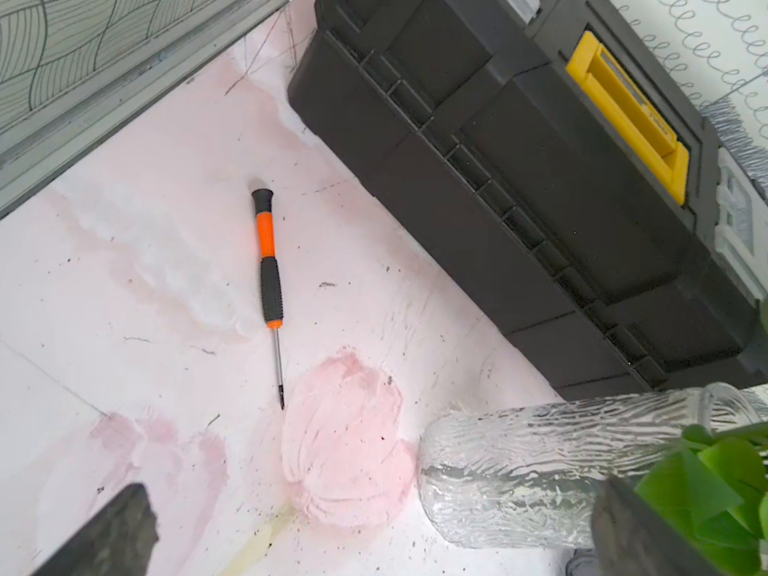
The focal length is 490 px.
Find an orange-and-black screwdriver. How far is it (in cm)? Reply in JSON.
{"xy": [273, 308], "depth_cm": 33.3}
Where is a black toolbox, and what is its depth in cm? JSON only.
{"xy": [478, 84], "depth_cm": 31.0}
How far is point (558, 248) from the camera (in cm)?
35.2
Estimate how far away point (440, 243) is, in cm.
41.9
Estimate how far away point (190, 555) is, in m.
0.264
